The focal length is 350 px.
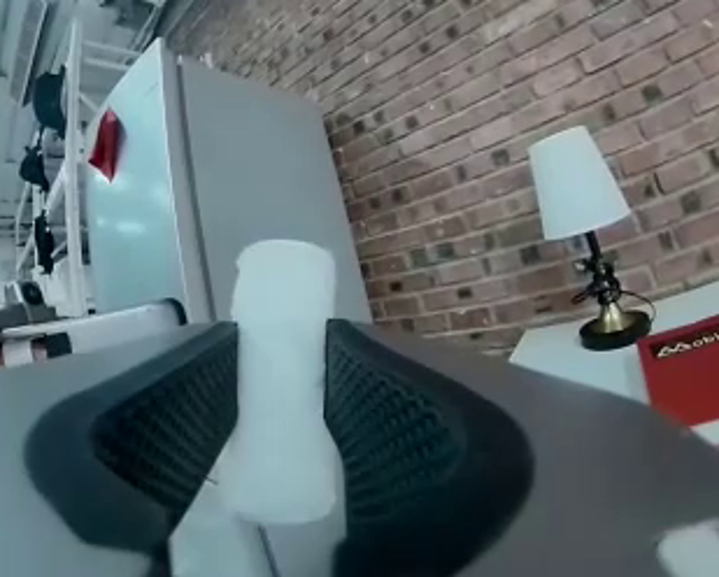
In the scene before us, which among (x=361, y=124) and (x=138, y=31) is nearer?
(x=361, y=124)

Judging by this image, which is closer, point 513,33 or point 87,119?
point 513,33

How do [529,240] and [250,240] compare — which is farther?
[529,240]

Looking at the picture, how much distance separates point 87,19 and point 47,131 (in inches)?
30.60

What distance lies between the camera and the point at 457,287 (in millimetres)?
965

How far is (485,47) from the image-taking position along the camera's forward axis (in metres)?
0.756

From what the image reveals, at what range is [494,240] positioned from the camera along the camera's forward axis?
884mm

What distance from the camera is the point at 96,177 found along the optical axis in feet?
2.440

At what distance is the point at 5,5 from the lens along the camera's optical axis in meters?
1.047

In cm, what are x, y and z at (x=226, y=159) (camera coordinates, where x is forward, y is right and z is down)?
(65.8, -27.2, -25.7)

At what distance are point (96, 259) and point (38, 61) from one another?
206.8 cm

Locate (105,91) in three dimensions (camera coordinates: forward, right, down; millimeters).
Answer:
(998, -991, -712)

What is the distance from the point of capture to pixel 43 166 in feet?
4.063

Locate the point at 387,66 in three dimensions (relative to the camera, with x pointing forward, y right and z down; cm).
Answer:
(90.8, 10.7, -63.8)

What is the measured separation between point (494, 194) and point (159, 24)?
2178 millimetres

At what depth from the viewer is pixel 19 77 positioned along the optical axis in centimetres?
148.3

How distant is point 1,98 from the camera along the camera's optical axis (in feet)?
5.966

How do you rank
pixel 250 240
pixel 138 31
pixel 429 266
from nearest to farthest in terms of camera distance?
pixel 250 240 → pixel 429 266 → pixel 138 31

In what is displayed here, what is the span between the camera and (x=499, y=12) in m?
0.707

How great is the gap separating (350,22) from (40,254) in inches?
59.14

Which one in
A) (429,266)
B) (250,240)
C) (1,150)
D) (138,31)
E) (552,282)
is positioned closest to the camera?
(250,240)

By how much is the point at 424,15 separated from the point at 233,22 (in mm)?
994

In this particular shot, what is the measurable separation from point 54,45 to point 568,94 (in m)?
2.723
